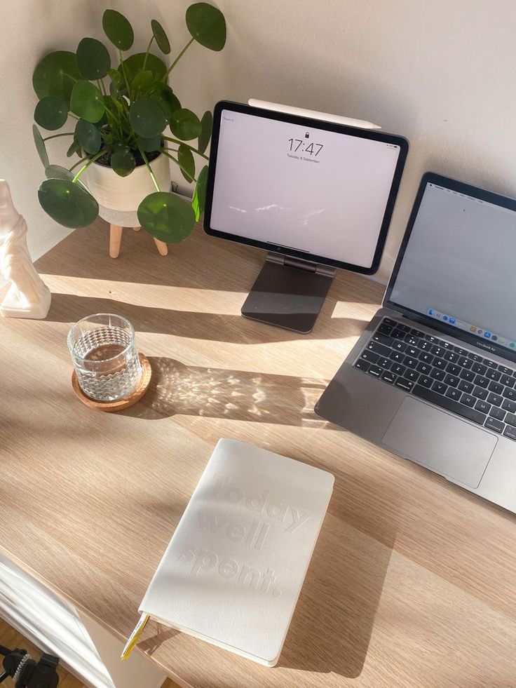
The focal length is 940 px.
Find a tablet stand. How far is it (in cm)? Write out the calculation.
Position in the image: (289, 292)
Endpoints: (242, 314), (334, 271)
Apparent size = sqrt((334 - 242)^2 + (314 - 271)^2) = 102 px
Actual size: about 13.3 cm
Depth = focal length * actual size / apparent size = 940 * 13.3 / 102 = 122.6 cm
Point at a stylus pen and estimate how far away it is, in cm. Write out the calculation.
Position in the image: (312, 113)
Endpoints: (247, 101), (381, 127)
Apparent size = sqrt((381 - 247)^2 + (127 - 101)^2) = 136 px
Actual size: about 15.8 cm
Depth = focal length * actual size / apparent size = 940 * 15.8 / 136 = 109.2 cm
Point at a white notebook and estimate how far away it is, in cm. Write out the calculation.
Position in the image: (240, 551)
Endpoints: (205, 639), (280, 456)
Apparent size = sqrt((280 - 205)^2 + (639 - 456)^2) = 198 px
Actual size: about 20.8 cm
Depth = focal length * actual size / apparent size = 940 * 20.8 / 198 = 98.7 cm
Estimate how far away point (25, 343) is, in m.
1.166
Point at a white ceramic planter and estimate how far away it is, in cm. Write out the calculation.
Position in the image: (126, 186)
Endpoints: (90, 190), (170, 177)
Apparent size = sqrt((170 - 90)^2 + (190 - 177)^2) = 81 px
Actual size: about 10.4 cm
Depth = focal length * actual size / apparent size = 940 * 10.4 / 81 = 120.7 cm
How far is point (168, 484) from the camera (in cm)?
105.3
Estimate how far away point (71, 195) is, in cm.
112.4
